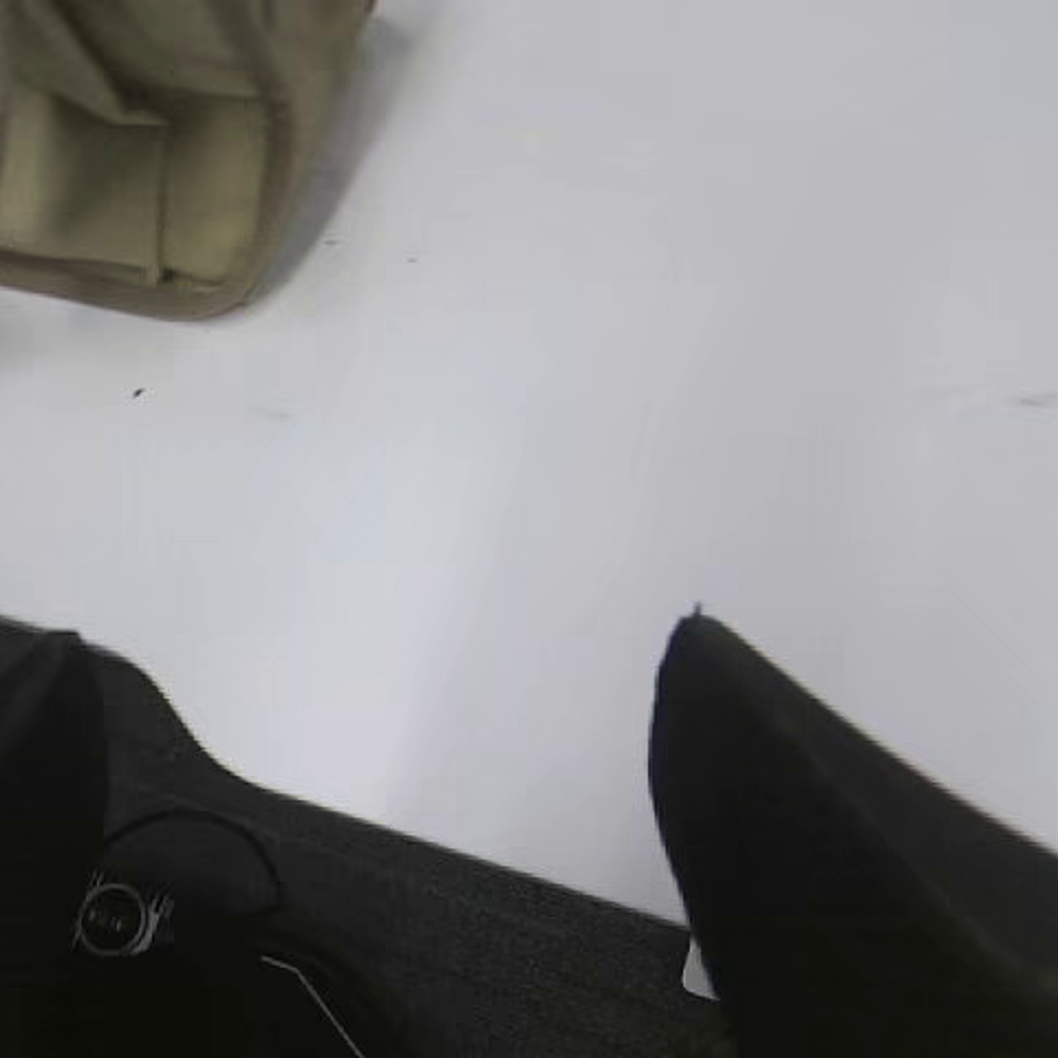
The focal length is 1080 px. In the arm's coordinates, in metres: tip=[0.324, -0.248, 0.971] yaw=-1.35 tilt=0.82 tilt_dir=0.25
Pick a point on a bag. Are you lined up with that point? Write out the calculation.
Bag: pixel (104, 153)
Where the gripper would land if lowered straight down: (398, 915)
Error right in the picture ~ -0.086 m
Error up in the picture ~ 0.206 m
Picture right, in the arm's axes = (cos(yaw), sin(yaw)) = (cos(-1.35), sin(-1.35)) = (0.219, -0.976)
Picture up, in the arm's axes = (-sin(yaw), cos(yaw)) = (0.976, 0.219)
Move = error right * picture right + error up * picture up = -0.086 * (0.219, -0.976) + 0.206 * (0.976, 0.219) = (0.182, 0.129) m
New position = tip + move = (0.324, -0.248) + (0.182, 0.129) = (0.506, -0.119) m
Length of the move = sqrt(0.182**2 + 0.129**2) = 0.223 m
Lined up (within 0.02 m)? 0.223 >= 0.02, so no
